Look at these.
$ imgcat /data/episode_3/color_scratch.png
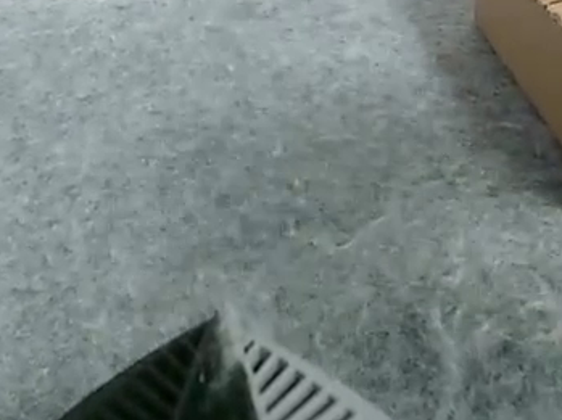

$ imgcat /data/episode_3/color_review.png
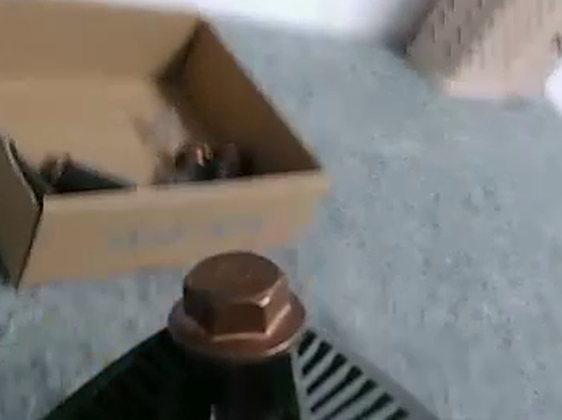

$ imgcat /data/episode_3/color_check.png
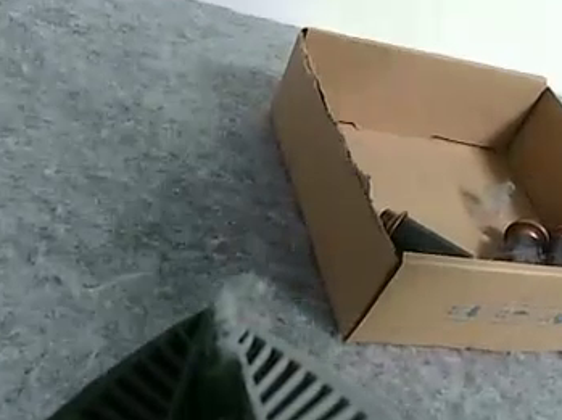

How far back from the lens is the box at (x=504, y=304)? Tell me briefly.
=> It's about 279 millimeters away.
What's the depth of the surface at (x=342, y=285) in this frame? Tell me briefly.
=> Depth: 287 millimeters.
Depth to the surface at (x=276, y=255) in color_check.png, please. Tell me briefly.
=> The camera is 303 millimeters from the surface at (x=276, y=255) in color_check.png.
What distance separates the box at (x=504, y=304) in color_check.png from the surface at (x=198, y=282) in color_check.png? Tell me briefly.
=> roughly 117 millimeters
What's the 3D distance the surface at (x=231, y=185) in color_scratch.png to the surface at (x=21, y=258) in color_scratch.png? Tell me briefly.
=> roughly 88 millimeters
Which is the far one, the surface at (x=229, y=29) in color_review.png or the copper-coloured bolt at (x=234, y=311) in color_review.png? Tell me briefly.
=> It's the surface at (x=229, y=29) in color_review.png.
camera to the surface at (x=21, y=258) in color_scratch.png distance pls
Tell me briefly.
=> 283 millimeters from the camera.
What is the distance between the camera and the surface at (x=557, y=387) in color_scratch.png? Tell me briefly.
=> Somewhere near 221 millimeters.
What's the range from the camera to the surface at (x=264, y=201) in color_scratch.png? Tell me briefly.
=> It's roughly 290 millimeters from the lens.
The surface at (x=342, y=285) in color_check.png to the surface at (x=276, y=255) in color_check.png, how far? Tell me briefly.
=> It's about 33 millimeters.
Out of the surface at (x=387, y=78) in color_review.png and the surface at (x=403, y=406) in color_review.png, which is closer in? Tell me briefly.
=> The surface at (x=403, y=406) in color_review.png, it seems.
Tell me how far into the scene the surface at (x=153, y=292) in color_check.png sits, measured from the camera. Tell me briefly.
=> The depth is 265 millimeters.
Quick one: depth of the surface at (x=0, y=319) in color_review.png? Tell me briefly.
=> 280 millimeters from the camera.
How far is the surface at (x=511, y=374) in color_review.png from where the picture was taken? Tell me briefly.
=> Somewhere near 386 millimeters.
